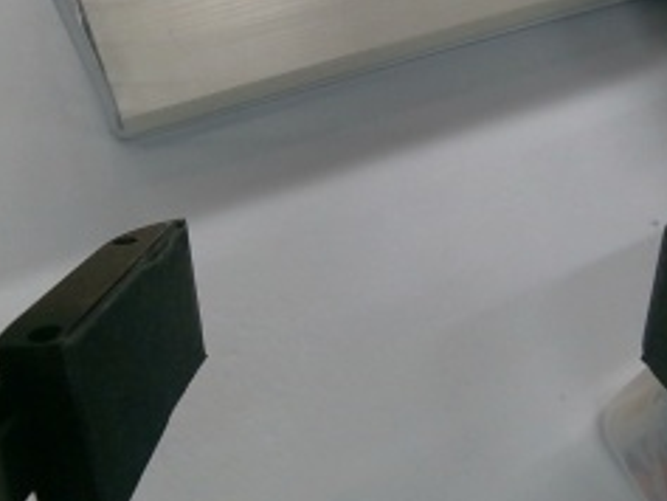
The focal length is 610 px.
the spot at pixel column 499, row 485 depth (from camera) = 180 mm.
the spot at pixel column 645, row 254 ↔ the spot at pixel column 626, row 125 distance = 66 mm.
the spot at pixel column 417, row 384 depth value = 196 mm.
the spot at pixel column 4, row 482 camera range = 59 mm.
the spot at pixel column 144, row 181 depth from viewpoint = 238 mm.
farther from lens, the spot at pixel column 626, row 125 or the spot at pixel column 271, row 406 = The spot at pixel column 626, row 125.
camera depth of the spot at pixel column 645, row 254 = 223 mm.
